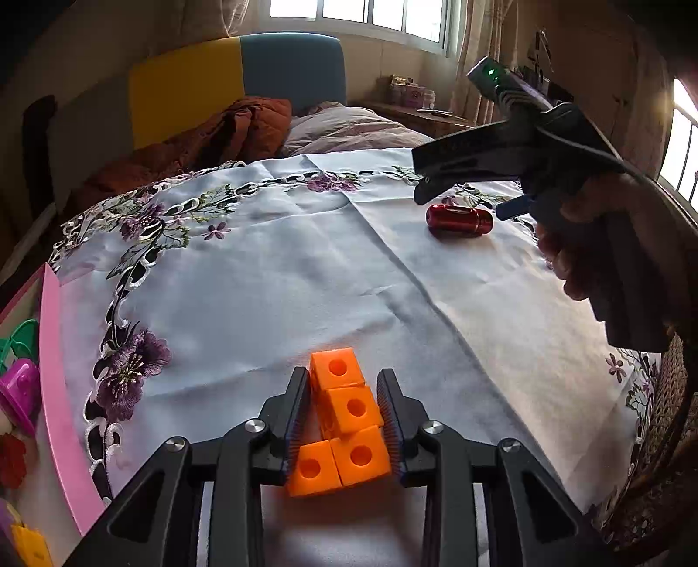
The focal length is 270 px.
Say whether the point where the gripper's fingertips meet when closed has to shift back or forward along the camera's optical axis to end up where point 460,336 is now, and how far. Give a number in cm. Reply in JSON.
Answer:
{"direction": "forward", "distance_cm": 2.1}

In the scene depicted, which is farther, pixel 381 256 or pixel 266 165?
pixel 266 165

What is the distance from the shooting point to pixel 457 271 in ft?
0.646

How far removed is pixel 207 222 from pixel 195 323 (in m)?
0.125

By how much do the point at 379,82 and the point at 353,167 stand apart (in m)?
1.144

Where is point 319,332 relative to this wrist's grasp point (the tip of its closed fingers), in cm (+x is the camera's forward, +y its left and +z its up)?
(1.7, 1.3, 1.9)

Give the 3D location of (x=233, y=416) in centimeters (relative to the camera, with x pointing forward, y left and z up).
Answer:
(10.9, 5.0, -5.1)

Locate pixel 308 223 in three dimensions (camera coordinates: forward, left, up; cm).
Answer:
(22.6, 3.0, 7.0)

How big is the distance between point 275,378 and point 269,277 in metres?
0.076

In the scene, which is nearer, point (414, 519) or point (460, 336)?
point (414, 519)

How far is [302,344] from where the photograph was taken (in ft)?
0.461

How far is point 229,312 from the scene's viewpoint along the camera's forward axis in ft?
0.495

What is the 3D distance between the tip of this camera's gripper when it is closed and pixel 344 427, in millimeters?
43

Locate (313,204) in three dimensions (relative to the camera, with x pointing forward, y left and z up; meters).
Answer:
(0.252, 0.029, 0.098)

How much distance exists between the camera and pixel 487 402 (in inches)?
4.71

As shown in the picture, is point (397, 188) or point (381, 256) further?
point (397, 188)

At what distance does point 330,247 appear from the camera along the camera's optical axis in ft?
0.669

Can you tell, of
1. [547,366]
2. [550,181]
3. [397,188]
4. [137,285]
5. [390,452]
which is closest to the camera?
[390,452]

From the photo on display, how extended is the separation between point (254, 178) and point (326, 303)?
23.2cm

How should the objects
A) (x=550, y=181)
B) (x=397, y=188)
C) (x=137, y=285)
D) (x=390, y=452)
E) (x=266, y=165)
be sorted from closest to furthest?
(x=390, y=452), (x=550, y=181), (x=137, y=285), (x=397, y=188), (x=266, y=165)

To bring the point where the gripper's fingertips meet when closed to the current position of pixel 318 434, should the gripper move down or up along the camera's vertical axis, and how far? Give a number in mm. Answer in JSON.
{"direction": "down", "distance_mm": 18}

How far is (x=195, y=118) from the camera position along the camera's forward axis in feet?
1.893

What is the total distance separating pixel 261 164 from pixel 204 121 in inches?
20.95

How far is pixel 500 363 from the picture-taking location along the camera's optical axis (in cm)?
13.7

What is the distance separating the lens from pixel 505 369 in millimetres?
134

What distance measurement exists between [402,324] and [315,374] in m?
0.068

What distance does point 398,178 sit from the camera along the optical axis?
0.320m
